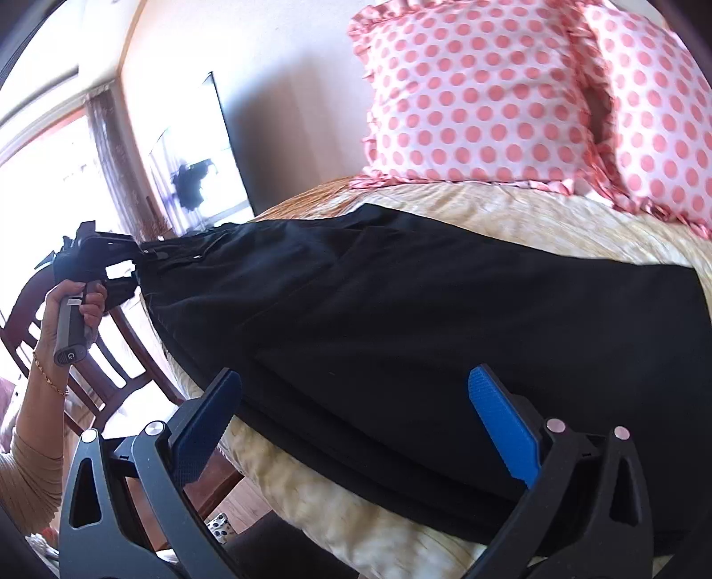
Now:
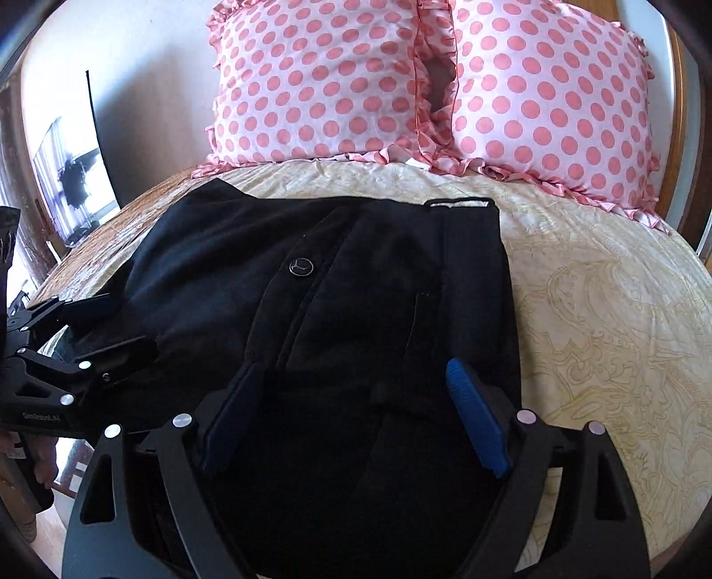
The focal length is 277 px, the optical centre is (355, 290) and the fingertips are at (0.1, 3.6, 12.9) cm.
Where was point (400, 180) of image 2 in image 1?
[592, 215]
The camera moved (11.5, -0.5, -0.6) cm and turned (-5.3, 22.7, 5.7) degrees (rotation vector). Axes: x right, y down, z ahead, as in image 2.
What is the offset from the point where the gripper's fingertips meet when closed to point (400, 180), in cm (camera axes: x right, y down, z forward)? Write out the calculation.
In image 1: (592, 215)
Lens distortion: too large to triangulate
Estimated depth ≈ 32.6 cm
Right of the camera ≈ 5.7 cm
Down from the camera ≈ -13.9 cm
Offset = (right, down, depth) − fingertips = (5.7, -13.9, 32.6) − (0.1, 3.6, 12.9) = (5.6, -17.5, 19.7) cm
If I closed now, would that point be between the fingertips? no
